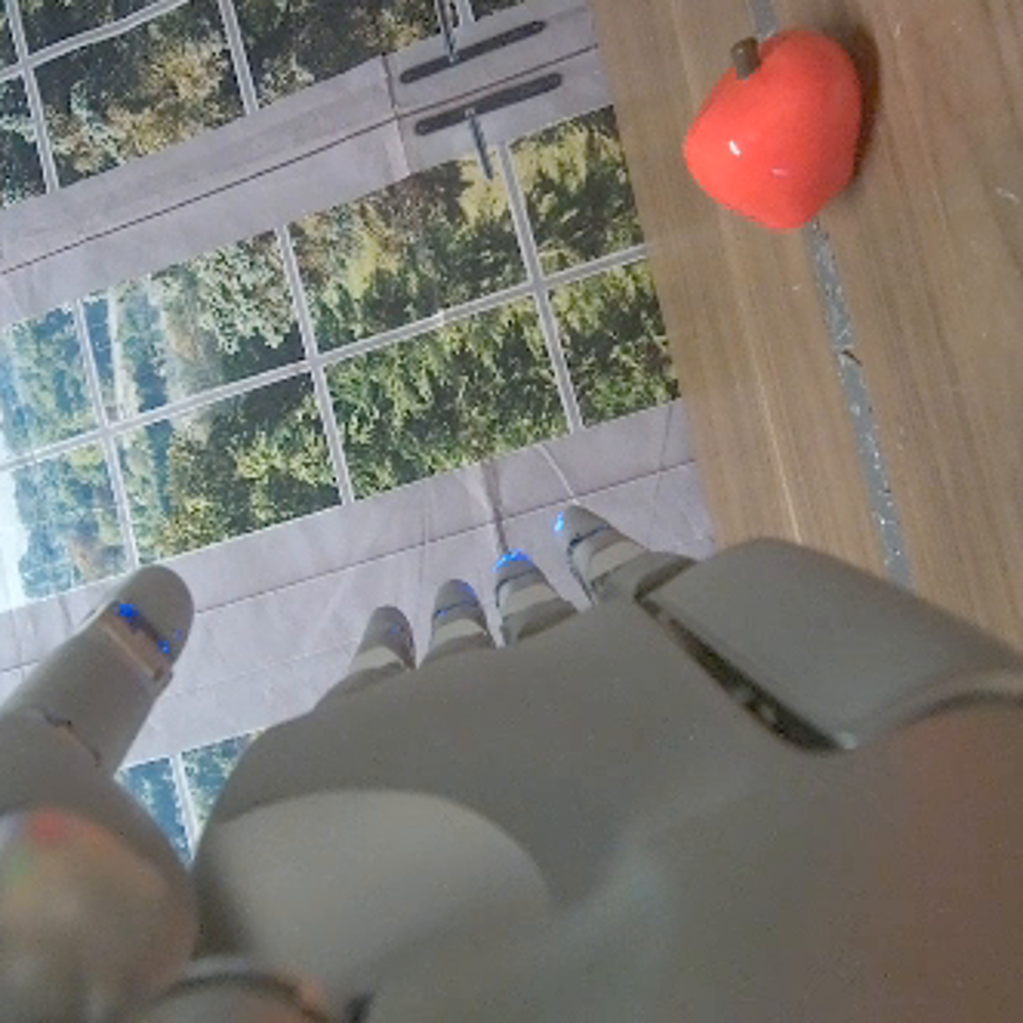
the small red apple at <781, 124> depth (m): 0.239
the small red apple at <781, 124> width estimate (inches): 2.3
